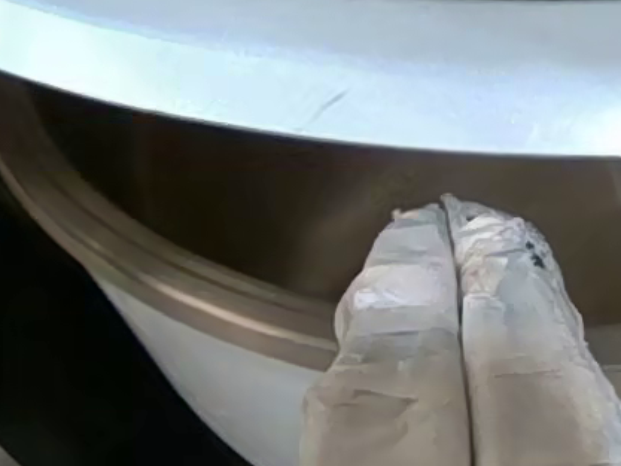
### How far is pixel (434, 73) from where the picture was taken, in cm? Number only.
11.3

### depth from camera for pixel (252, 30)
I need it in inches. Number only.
4.8

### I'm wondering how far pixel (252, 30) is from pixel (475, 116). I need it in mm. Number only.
31

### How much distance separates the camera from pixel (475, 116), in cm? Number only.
11.1

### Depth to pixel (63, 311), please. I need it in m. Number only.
0.341

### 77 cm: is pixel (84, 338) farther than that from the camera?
no

